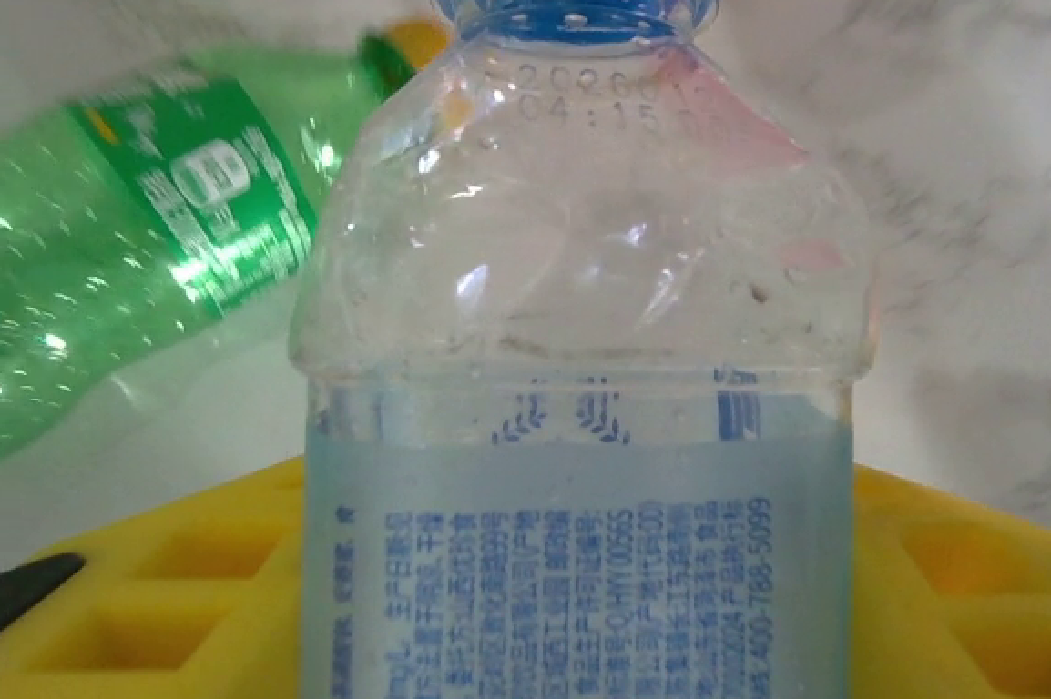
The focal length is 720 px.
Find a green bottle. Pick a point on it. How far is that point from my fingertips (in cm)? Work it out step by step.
Where the fingertips would meet: pixel (582, 486), depth ≈ 9.5 cm
Green bottle: pixel (163, 195), depth ≈ 14.5 cm
Ahead = object depth - fingertip depth = 14.5 - 9.5 = 5.0 cm
Right of the fingertips ≈ -8.5 cm
Down from the fingertips ≈ -4.4 cm
Straight-line distance = √(ahead² + right² + down²) = √(5.0² + (-8.5)² + (-4.4)²) = 10.8 cm
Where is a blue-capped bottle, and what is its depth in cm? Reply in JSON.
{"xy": [580, 344], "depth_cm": 5.9}
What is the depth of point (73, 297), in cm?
13.9
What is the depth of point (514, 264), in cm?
6.1
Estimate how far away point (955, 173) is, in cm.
32.9
